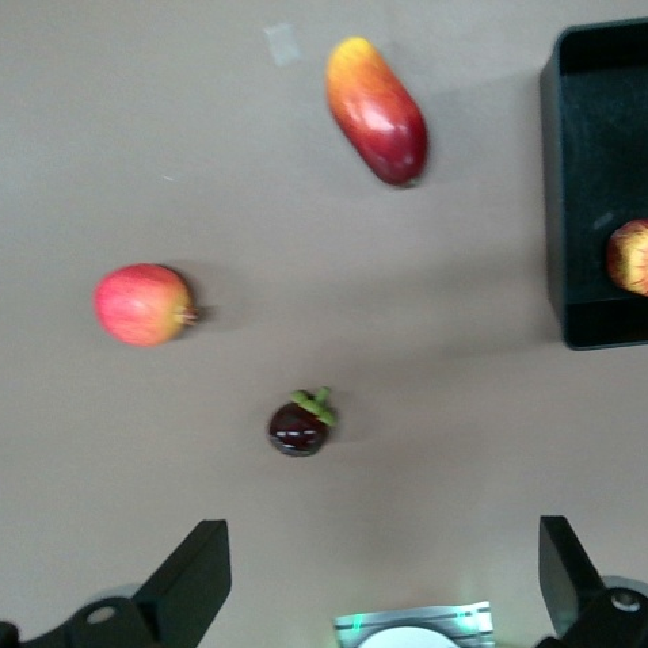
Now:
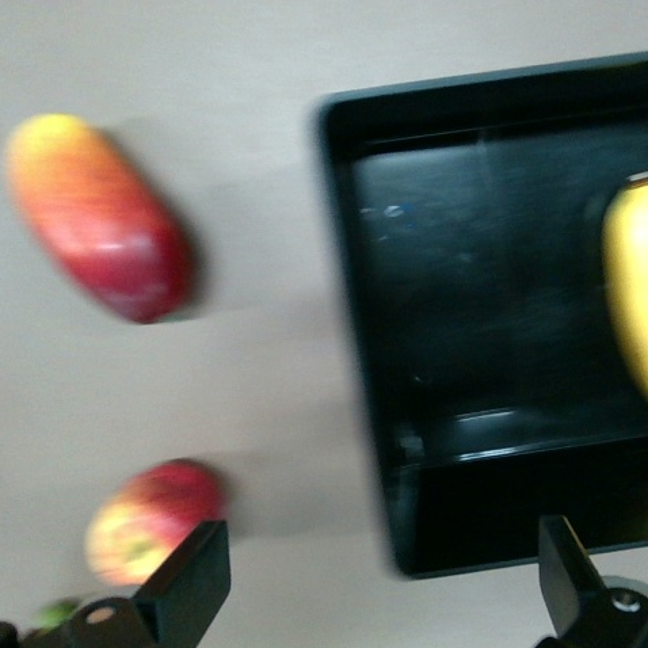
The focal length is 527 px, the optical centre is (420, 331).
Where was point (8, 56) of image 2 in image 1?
out of view
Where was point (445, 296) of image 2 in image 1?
[591, 178]
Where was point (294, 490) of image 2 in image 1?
[469, 319]
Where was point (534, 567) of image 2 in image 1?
[632, 386]
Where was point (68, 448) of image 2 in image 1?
[316, 281]
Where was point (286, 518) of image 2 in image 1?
[461, 340]
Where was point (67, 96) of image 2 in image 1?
[348, 26]
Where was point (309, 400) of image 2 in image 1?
[488, 252]
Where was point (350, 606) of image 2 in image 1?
[497, 410]
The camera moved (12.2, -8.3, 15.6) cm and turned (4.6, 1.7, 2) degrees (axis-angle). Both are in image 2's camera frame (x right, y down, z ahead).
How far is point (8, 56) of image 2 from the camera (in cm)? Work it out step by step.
Same point in image 1: out of view, so can't triangulate
Estimated depth ~ 29.6 cm
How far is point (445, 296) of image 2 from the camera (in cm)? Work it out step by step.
Same point in image 1: (591, 178)
Lens distortion: small
Without the rotation = (591, 178) rotated by (-4.6, -1.7, -2) degrees = (566, 219)
Shift in x = 566 - 445 = 121 px
Pixels from centre = 566 - 420 = 146 px
Depth = (focal length * move right - pixels from centre * move ahead) / shift = (527 * 12.2 - 146 * 15.6) / 121 = (6429.4 - 2277.6) / 121 = 4151.8 / 121 = 34.3 cm
